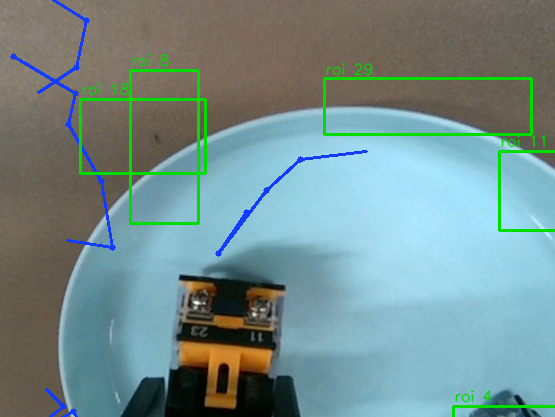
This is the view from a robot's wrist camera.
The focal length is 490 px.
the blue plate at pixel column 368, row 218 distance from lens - 5.9 inches
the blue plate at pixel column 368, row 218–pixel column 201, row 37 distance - 2.9 inches
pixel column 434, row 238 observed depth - 5.9 inches
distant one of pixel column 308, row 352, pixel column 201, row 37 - pixel column 308, row 352
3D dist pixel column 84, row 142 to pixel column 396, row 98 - 3.8 inches
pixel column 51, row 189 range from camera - 6.2 inches
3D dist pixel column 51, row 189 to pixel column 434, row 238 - 4.9 inches
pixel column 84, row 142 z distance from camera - 6.0 inches
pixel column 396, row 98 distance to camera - 5.6 inches
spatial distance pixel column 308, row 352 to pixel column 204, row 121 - 3.4 inches
